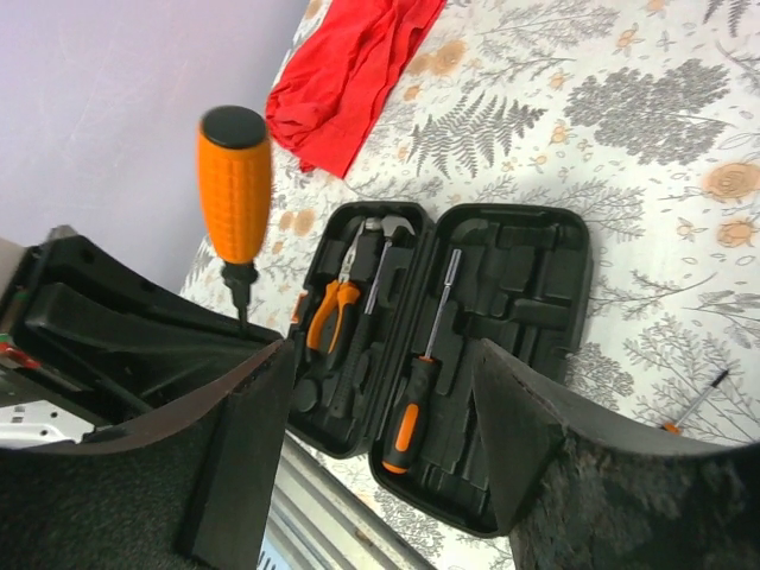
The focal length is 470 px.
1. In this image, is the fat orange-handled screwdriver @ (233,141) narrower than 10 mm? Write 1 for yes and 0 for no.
0
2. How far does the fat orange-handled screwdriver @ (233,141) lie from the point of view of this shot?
Estimated at 149 mm.
